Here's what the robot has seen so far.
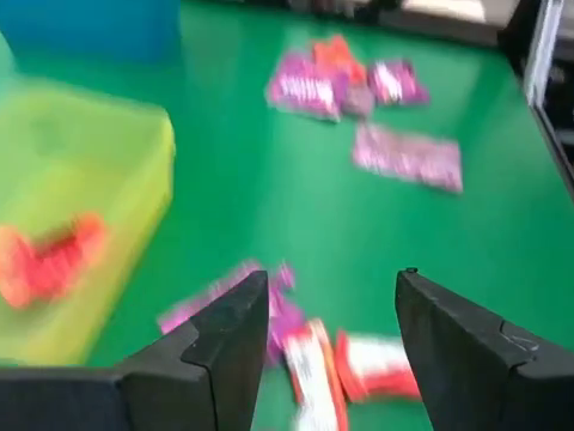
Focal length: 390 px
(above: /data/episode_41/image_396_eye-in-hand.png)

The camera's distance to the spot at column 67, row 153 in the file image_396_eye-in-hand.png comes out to 331mm.
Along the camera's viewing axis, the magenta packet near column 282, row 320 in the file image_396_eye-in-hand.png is 264mm out.
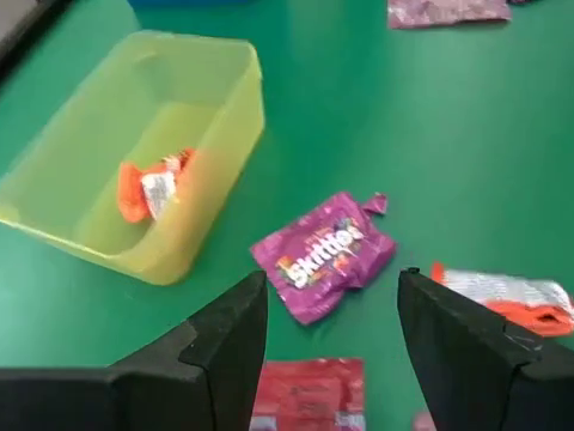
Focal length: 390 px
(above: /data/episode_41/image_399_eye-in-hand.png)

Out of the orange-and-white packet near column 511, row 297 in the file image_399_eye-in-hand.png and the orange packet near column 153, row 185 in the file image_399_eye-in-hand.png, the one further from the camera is the orange packet.
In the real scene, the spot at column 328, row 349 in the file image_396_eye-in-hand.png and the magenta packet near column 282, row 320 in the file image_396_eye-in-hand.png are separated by 36mm, point to point.
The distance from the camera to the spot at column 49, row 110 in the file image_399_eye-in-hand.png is 400mm.
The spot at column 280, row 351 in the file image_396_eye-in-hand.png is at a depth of 252mm.
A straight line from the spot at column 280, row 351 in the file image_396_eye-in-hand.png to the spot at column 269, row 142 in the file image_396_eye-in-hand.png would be 206mm long.
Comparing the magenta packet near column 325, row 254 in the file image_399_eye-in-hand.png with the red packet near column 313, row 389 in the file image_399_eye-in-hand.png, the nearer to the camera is the red packet.
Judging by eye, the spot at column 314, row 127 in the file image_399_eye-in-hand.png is 322mm from the camera.
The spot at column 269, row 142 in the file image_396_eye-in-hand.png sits 382mm from the camera.
